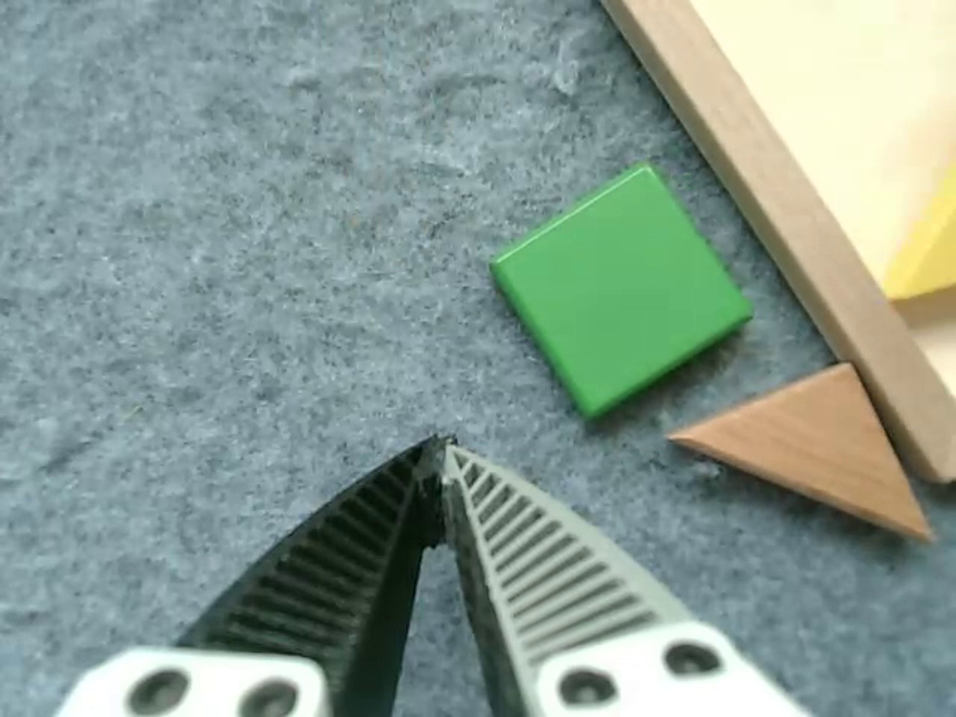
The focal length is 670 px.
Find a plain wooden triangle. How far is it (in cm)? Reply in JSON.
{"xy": [814, 448], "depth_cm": 11.7}
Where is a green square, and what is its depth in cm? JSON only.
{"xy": [619, 286], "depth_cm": 12.2}
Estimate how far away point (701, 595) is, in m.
0.127
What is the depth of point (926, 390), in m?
0.117
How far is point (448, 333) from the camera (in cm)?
13.4
